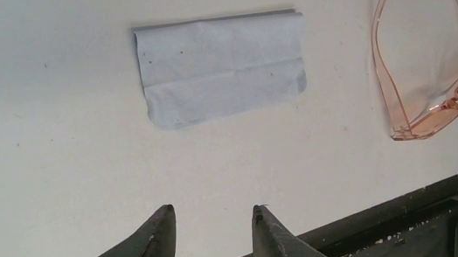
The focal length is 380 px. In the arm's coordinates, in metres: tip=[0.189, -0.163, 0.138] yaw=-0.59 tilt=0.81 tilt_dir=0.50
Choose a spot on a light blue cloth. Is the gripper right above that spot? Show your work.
Light blue cloth: pixel (220, 65)
Where the gripper would land: (133, 162)
Error right in the picture ≈ 0.068 m
Error up in the picture ≈ 0.069 m
Picture right, in the arm's axes = (cos(yaw), sin(yaw)) = (cos(-0.59), sin(-0.59)) = (0.831, -0.556)
Picture up, in the arm's axes = (-sin(yaw), cos(yaw)) = (0.556, 0.831)
Move = error right × picture right + error up × picture up = 0.068 × (0.831, -0.556) + 0.069 × (0.556, 0.831) = (0.095, 0.020) m
New position = tip + move = (0.189, -0.163) + (0.095, 0.020) = (0.284, -0.143) m
Distance to move = √(0.095² + 0.020²) = 0.097 m
Lined up (within 0.02 m)? 0.097 ≥ 0.02, so no
